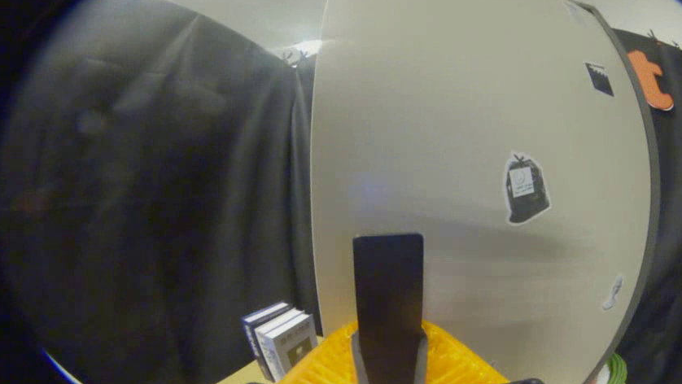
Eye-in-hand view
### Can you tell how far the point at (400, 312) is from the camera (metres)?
roughly 0.104m

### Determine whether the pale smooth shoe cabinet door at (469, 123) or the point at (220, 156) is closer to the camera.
the pale smooth shoe cabinet door at (469, 123)

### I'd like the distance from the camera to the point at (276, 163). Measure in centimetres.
roughly 91.8cm

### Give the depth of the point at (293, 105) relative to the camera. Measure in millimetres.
roughly 994mm

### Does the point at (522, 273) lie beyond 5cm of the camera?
yes

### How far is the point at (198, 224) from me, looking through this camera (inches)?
roughly 24.7in

